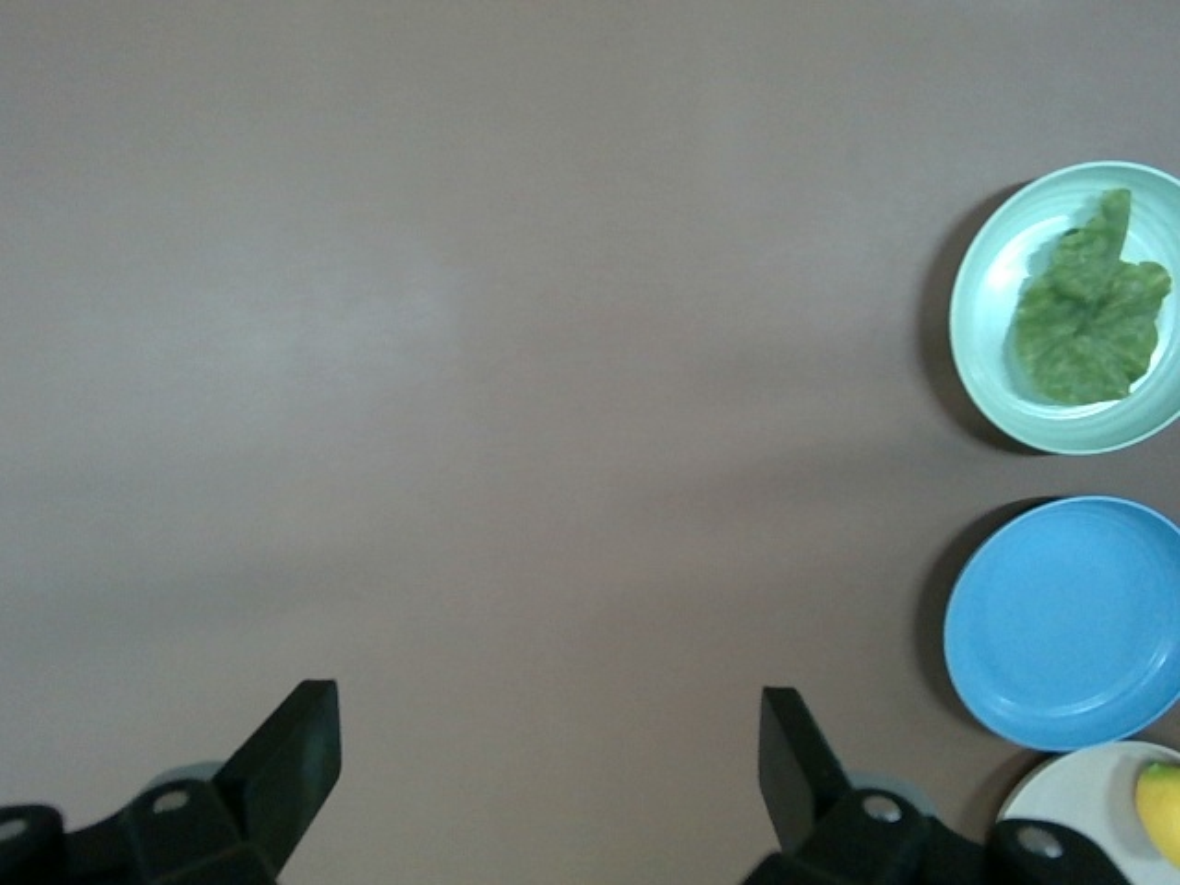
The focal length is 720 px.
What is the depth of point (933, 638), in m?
0.548
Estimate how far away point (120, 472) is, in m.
0.521
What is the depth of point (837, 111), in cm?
49.2
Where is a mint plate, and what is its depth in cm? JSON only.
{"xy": [983, 305], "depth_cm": 50.2}
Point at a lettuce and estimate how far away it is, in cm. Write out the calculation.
Position in the image: (1090, 312)
Endpoints: (1064, 404), (1125, 191)
Span in pixels = sqrt((1125 - 1064)**2 + (404 - 191)**2) = 222 px
True span ~ 14.6 cm
Distance = focal length * true span / span in pixels = 720 * 14.6 / 222 = 47.4 cm
